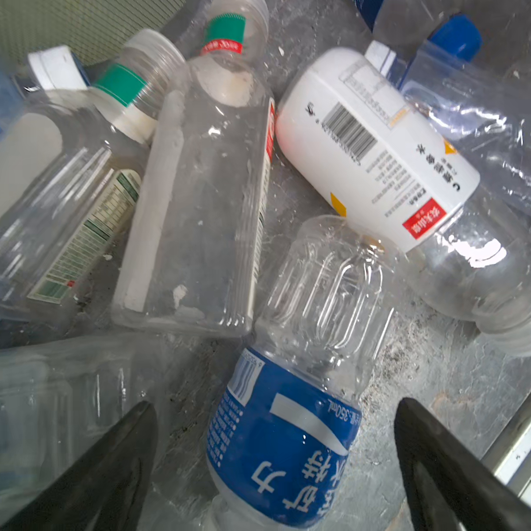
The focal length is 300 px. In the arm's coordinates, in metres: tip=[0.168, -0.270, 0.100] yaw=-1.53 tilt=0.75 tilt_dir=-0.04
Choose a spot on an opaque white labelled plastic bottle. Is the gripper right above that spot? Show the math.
Opaque white labelled plastic bottle: at (372, 137)
Where the gripper would land: (270, 405)
Gap right in the picture ≈ 0.051 m
Gap up in the picture ≈ 0.114 m
Picture right, in the arm's axes = (cos(yaw), sin(yaw)) = (cos(-1.53), sin(-1.53)) = (0.041, -0.999)
Picture up, in the arm's axes = (-sin(yaw), cos(yaw)) = (0.999, 0.041)
Move = gap right * picture right + gap up * picture up = 0.051 * (0.041, -0.999) + 0.114 * (0.999, 0.041) = (0.116, -0.046) m
Goal = tip + move = (0.168, -0.270) + (0.116, -0.046) = (0.284, -0.316) m
Distance to move = sqrt(0.116^2 + (-0.046)^2) = 0.125 m
Lined up (within 0.02 m)? 0.125 >= 0.02, so no
